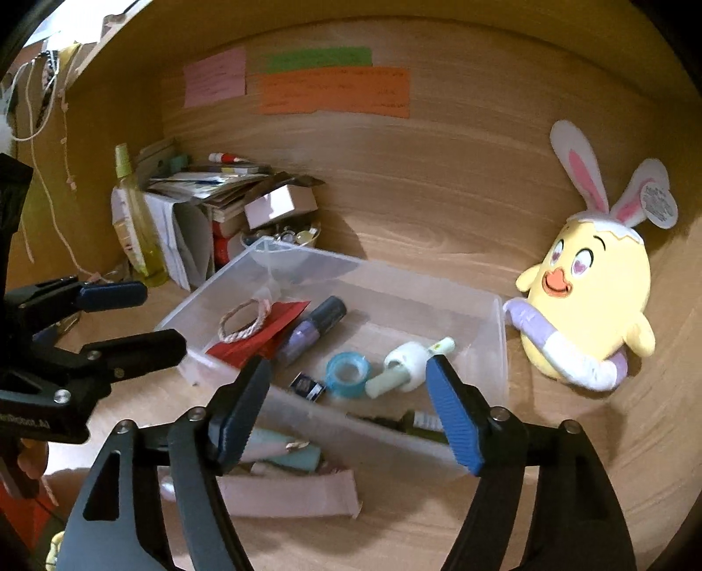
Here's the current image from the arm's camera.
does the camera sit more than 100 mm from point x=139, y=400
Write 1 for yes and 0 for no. 1
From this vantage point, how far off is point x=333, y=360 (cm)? 23.6 cm
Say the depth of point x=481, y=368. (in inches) 8.3 in
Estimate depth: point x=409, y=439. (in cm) 12.8 cm
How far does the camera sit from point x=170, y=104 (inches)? 13.4 in
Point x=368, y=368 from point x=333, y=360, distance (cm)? 3.1 cm
